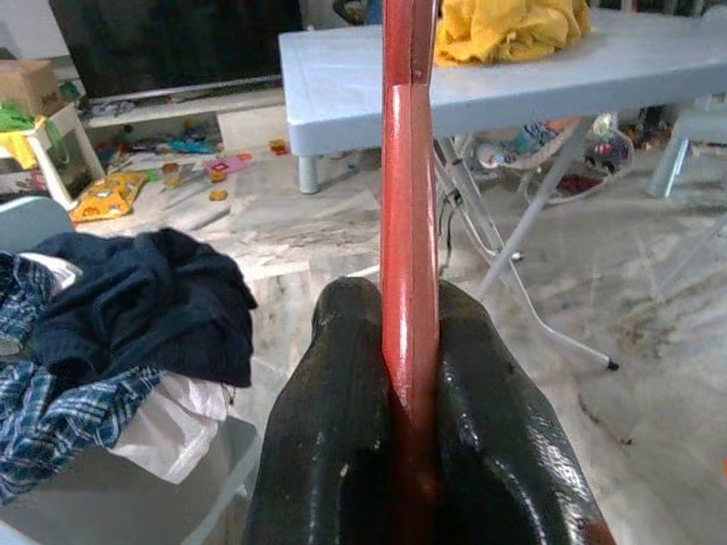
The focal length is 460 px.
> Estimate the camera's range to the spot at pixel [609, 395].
Approx. 1.053 meters.
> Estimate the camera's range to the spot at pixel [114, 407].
Approx. 0.375 meters.
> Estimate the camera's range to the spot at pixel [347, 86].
Approx. 0.633 meters.
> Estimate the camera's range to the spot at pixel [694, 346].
Approx. 1.157 meters.
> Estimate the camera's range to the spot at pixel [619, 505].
Approx. 0.857 meters.
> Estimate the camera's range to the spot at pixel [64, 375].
Approx. 0.393 meters.
